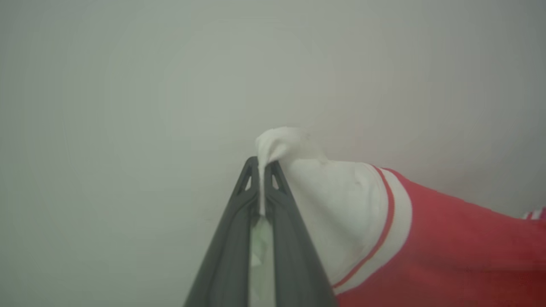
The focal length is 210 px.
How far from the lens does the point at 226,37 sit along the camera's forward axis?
0.222 m

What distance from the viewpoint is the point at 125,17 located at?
0.200 meters

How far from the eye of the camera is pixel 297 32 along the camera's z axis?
0.766ft

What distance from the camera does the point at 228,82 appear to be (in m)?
0.234

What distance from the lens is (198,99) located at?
0.233 meters

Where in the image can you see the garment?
(448, 238)

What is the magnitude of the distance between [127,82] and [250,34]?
14.0 centimetres

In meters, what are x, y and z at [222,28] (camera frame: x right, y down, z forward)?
(-0.051, -0.126, 0.219)

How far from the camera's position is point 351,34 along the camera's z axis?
244mm

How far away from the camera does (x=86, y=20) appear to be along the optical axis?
0.194 m

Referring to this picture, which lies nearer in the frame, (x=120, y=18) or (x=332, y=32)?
(x=120, y=18)

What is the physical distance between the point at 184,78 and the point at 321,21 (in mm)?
168

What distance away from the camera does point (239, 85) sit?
0.237m

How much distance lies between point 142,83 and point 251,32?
12.9 centimetres

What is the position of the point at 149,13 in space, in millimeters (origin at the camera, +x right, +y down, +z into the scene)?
(-122, -135, 204)

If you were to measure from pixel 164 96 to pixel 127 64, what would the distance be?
4.7 centimetres
